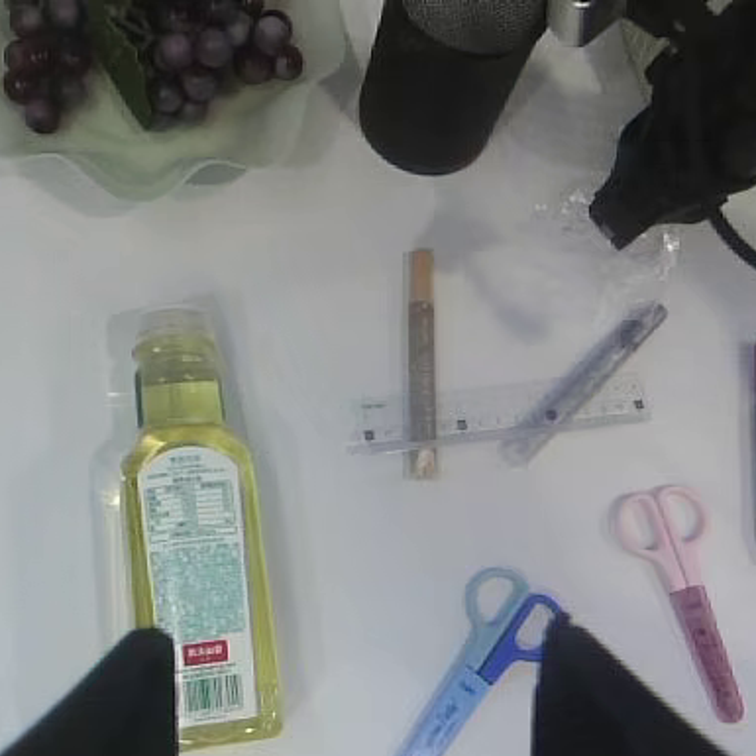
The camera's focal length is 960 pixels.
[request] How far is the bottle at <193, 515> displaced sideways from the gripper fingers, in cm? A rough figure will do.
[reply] left by 7 centimeters
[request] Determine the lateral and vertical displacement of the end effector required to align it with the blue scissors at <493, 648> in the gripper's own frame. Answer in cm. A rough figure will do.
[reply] right by 7 centimeters, then down by 19 centimeters
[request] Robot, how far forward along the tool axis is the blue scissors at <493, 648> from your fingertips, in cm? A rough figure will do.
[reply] 31 centimeters
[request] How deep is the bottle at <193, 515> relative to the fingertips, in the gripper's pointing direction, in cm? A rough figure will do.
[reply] 27 centimeters
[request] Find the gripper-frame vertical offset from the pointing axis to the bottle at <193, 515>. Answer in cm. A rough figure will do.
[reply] down by 11 centimeters
